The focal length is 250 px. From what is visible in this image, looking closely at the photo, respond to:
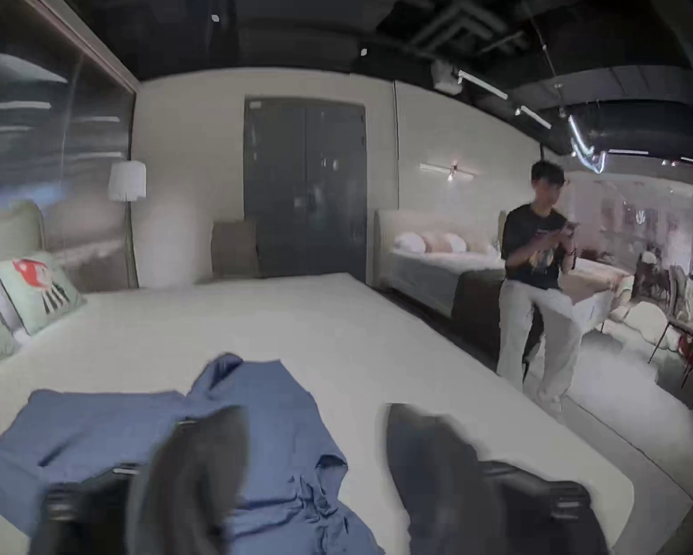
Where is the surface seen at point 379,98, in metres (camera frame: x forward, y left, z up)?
(2.783, -0.473, 2.324)

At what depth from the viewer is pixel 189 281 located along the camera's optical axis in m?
2.50

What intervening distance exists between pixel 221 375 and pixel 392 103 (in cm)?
358.8

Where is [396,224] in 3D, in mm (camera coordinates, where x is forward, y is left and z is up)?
(2966, -600, 629)

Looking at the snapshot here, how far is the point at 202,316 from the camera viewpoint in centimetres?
74.8

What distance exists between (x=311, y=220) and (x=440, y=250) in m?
1.49

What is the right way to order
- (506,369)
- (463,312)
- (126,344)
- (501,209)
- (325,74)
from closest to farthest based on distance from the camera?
(126,344), (506,369), (463,312), (325,74), (501,209)

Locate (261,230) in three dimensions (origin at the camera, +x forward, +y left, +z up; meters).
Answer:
(2.697, 0.941, 0.534)

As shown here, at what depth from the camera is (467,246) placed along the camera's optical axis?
9.548 feet

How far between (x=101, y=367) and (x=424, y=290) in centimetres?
220.4

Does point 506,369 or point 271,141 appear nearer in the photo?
point 506,369

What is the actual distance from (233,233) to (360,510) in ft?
6.50

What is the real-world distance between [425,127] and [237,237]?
2.88m

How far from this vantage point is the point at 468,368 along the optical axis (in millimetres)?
511

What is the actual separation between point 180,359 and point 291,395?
0.979 ft

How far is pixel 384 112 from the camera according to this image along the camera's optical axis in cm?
284.7

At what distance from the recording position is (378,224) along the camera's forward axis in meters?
2.98

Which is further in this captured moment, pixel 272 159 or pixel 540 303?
pixel 272 159

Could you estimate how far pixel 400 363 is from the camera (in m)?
0.54

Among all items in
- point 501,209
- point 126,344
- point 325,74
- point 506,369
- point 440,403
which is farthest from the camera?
point 501,209

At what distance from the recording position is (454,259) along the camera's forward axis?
221.9 cm

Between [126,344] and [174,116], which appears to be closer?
[126,344]

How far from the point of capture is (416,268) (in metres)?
2.34
